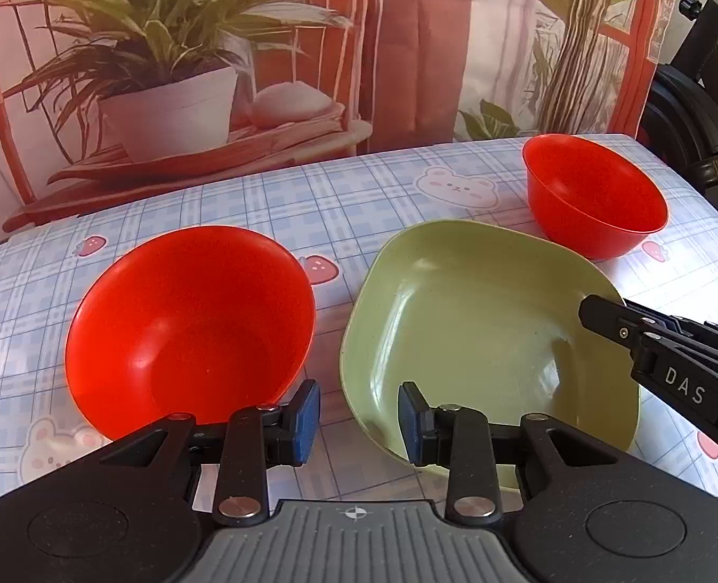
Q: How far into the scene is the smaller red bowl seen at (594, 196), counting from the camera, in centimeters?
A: 27.9 centimeters
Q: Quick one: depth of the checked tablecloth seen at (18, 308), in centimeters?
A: 22.0 centimeters
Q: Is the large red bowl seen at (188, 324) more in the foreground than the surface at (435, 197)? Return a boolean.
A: true
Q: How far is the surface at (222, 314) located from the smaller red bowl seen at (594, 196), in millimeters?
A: 290 millimeters
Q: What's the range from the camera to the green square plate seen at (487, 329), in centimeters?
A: 19.6 centimeters
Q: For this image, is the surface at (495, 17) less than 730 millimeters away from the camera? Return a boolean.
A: true
